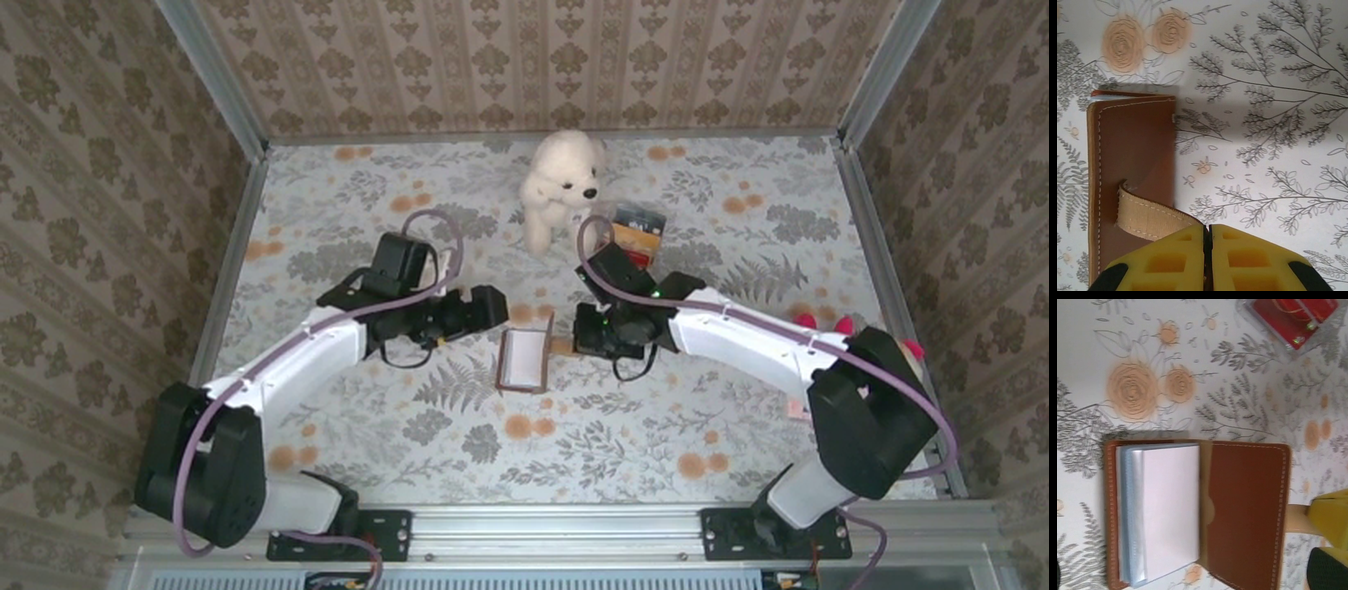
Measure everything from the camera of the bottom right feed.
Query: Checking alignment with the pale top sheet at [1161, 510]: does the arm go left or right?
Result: Left.
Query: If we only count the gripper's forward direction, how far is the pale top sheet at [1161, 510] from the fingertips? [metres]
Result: 0.09 m.
